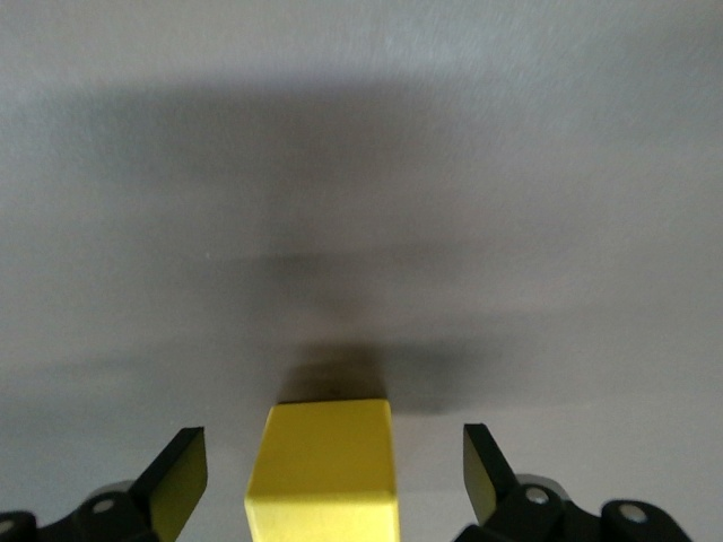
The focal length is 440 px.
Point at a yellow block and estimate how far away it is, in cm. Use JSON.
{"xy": [322, 486], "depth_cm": 14.0}
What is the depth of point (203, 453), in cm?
14.9
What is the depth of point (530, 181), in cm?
14.6
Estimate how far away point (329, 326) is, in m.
0.168
